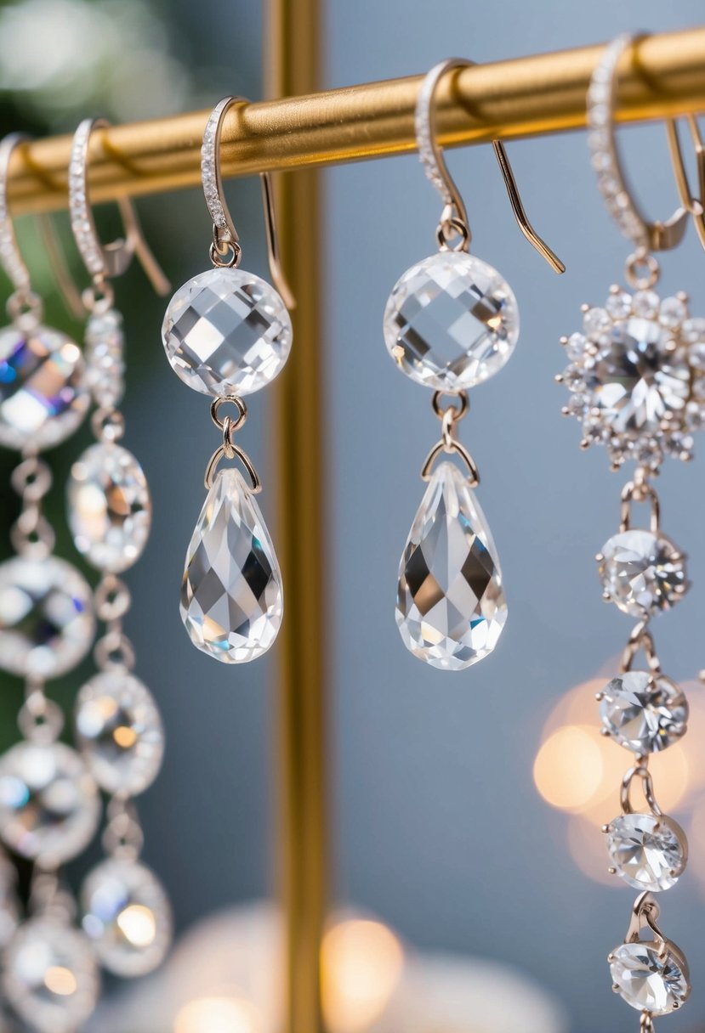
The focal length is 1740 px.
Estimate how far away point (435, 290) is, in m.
0.129
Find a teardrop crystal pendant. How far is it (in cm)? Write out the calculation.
Location: (450, 578)
Endpoints: (446, 462), (451, 668)
Span in pixels = √((451 - 446)² + (668 - 462)²) = 206 px
Actual span ≈ 1.5 cm
Depth = focal length × actual span / span in pixels = 1740 × 1.5 / 206 = 12.7 cm
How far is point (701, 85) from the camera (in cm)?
12.0
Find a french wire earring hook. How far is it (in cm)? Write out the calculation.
Location: (446, 180)
Endpoints: (418, 91), (555, 271)
Span in pixels = √((555 - 418)² + (271 - 91)²) = 226 px
Actual span ≈ 1.7 cm
Depth = focal length × actual span / span in pixels = 1740 × 1.7 / 226 = 13.1 cm
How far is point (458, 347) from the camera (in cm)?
12.8
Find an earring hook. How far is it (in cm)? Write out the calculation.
Location: (614, 163)
Endpoints: (608, 43), (647, 254)
Span in pixels = √((647 - 608)² + (254 - 43)²) = 215 px
Actual span ≈ 1.5 cm
Depth = focal length × actual span / span in pixels = 1740 × 1.5 / 215 = 12.1 cm
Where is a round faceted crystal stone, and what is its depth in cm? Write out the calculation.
Location: (451, 321)
Endpoints: (431, 386), (471, 255)
Span in pixels = √((471 - 431)² + (386 - 255)²) = 137 px
Actual span ≈ 1.0 cm
Depth = focal length × actual span / span in pixels = 1740 × 1.0 / 137 = 12.7 cm
